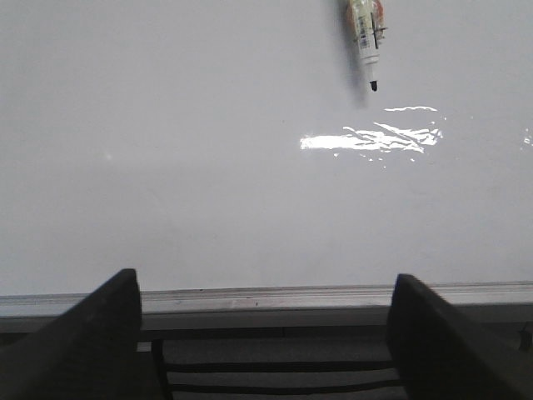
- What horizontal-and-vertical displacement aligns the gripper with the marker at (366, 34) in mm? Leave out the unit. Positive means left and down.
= [-81, -68]
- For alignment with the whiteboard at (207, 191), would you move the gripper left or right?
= left
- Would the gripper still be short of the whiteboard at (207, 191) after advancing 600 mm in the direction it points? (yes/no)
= no
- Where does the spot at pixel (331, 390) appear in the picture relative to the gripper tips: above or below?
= below
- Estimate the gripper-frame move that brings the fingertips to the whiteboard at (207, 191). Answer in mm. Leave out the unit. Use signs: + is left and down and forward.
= [47, 56, 227]
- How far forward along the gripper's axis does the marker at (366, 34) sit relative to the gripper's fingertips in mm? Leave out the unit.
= 240
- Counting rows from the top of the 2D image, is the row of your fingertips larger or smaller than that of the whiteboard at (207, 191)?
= larger
